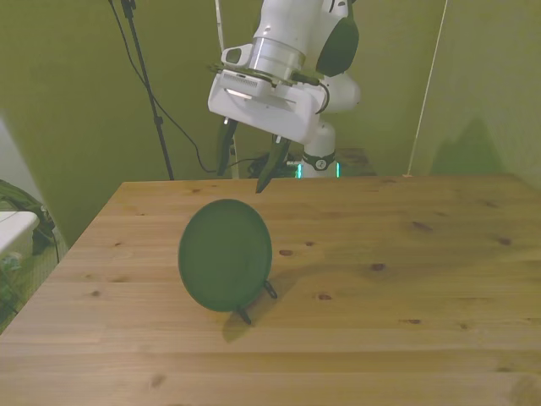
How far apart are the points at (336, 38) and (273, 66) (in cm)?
14.6
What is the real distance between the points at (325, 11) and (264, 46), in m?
0.285
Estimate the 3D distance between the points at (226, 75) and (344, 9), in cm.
26.9
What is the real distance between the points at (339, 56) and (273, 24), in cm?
13.9
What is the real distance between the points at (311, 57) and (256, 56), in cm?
12.7
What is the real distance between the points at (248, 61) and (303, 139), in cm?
14.7
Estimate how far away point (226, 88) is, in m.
0.553
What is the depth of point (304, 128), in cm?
48.4
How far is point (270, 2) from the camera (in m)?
0.479
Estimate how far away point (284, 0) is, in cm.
46.6
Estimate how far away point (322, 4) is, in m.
0.489
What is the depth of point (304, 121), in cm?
48.4
